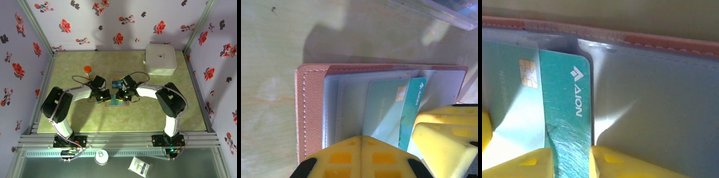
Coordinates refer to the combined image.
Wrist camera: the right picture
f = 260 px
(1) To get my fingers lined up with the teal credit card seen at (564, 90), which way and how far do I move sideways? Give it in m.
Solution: 0.002 m to the left.
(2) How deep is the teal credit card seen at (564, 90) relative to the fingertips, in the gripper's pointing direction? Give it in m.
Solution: Approx. 0.010 m.
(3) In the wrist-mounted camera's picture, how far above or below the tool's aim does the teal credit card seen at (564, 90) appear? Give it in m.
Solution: 0.023 m up.
